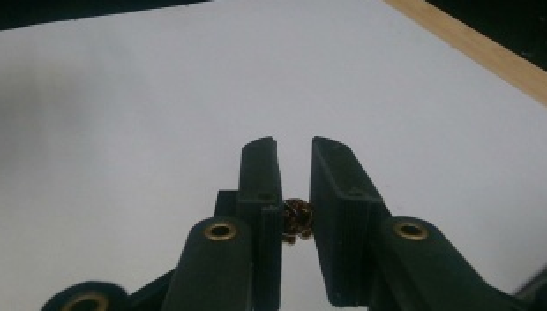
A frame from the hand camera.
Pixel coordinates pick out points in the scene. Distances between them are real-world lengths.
How far is it from the point at (62, 242) over to the point at (533, 23)? Roughly is fine. Tell me briefly.
=> About 76 inches, straight-line.
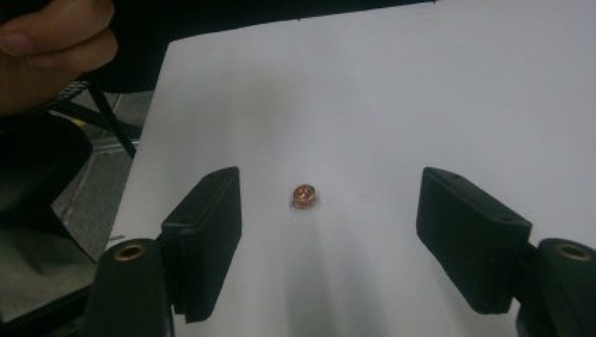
How far is it from the point at (241, 127) over to the point at (516, 34)? Roughly is fine. Tell me briefly.
=> About 9 inches, straight-line.
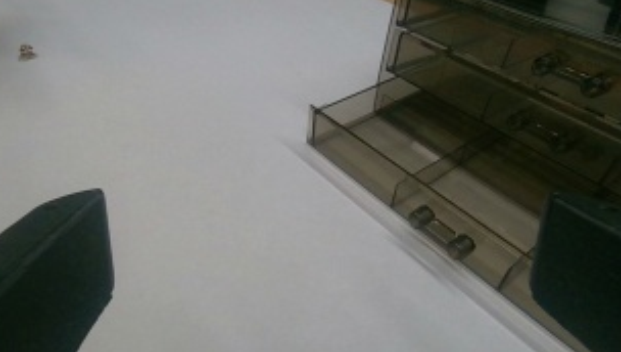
How far is it from the point at (546, 346) over to the point at (270, 152)? Roughly is fine. Tell me briefly.
=> About 7 inches, straight-line.
